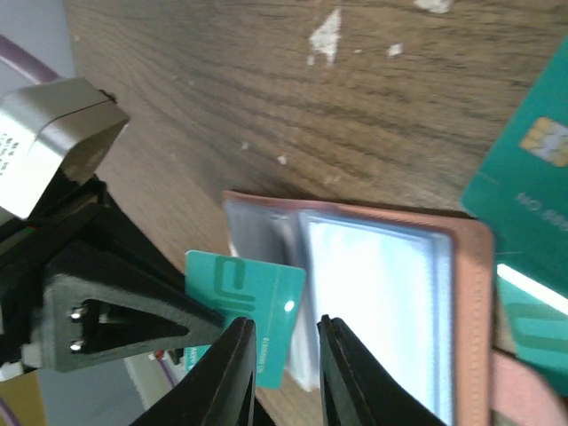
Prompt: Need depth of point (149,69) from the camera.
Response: roughly 0.275 meters

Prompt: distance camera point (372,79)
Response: roughly 0.118 meters

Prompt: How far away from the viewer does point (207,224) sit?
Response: roughly 0.261 meters

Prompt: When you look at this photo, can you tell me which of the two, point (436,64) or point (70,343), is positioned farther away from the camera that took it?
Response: point (70,343)

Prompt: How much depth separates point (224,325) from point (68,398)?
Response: roughly 3.183 meters

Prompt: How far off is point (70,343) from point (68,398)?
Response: roughly 4.161 meters

